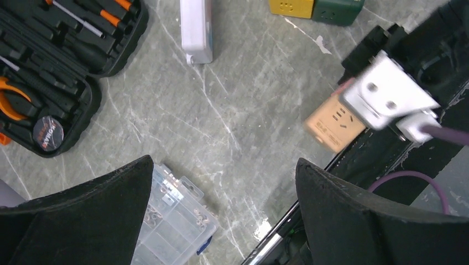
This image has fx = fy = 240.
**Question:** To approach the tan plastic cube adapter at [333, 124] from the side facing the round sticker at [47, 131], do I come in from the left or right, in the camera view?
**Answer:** left

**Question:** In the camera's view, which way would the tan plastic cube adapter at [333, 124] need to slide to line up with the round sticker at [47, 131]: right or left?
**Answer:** left

